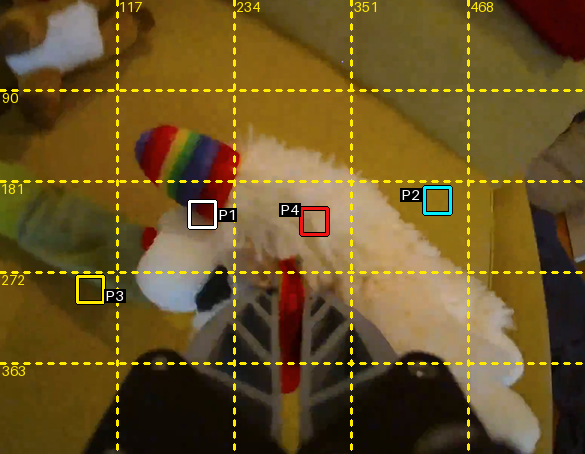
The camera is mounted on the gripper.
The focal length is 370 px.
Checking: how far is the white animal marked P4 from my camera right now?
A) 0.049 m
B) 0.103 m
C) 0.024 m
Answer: B
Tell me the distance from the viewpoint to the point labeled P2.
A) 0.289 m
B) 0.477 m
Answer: B
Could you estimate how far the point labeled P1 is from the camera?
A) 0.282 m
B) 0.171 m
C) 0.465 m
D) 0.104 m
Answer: D
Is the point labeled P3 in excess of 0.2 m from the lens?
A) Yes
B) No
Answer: A
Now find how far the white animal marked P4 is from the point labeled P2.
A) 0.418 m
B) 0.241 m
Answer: A
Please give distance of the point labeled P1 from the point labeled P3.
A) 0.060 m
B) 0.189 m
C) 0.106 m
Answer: B
